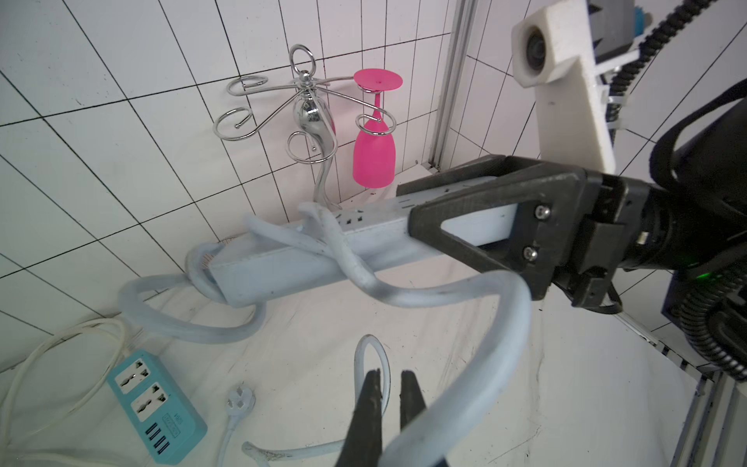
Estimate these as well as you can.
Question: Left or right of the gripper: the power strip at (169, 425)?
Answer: left

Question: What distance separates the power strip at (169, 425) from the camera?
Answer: 0.333m

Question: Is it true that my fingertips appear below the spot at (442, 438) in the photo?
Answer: no

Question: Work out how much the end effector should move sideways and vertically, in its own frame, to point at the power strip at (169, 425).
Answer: 0.277m to the left and 0.265m down

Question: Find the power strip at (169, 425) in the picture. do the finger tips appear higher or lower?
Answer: higher

